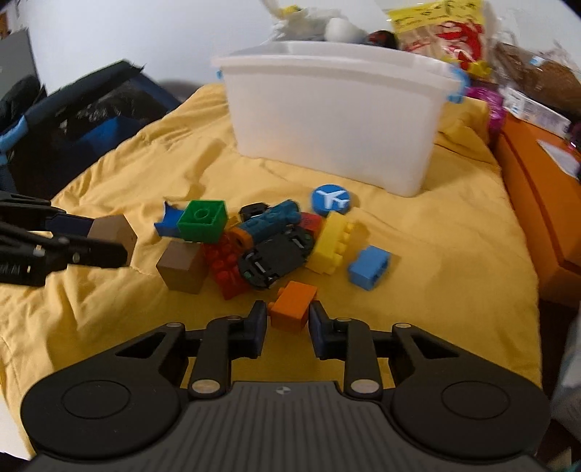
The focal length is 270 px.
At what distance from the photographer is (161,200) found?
0.268 m

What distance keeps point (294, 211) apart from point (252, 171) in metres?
0.121

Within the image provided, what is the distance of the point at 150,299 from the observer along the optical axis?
0.199 meters

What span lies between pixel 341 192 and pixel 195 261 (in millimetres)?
155

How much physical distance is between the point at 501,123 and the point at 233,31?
2.695ft

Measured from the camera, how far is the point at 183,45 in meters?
0.755

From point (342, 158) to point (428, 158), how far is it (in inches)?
3.67

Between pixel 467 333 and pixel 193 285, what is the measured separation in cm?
21.1

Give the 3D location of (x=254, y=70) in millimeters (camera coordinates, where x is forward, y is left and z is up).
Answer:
(238, 36, 181)

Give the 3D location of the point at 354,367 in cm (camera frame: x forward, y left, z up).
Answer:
(6.4, -1.7, -3.2)

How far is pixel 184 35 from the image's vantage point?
2.359 ft

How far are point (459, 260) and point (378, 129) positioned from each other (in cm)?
14.3

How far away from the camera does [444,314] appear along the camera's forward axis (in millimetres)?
173

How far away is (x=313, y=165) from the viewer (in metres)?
0.306

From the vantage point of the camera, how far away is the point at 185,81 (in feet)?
2.899

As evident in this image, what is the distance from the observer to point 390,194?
276 millimetres

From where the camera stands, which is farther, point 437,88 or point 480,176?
point 480,176

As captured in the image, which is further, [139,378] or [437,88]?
[437,88]

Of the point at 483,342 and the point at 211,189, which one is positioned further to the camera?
the point at 211,189

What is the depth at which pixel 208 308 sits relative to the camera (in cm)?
19.5

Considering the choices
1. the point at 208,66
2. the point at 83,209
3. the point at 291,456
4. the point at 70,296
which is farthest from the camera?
the point at 208,66

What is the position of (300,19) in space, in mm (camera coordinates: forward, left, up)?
(480, -26, 538)

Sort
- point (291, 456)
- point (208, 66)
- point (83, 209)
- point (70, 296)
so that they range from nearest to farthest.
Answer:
point (291, 456) < point (70, 296) < point (83, 209) < point (208, 66)
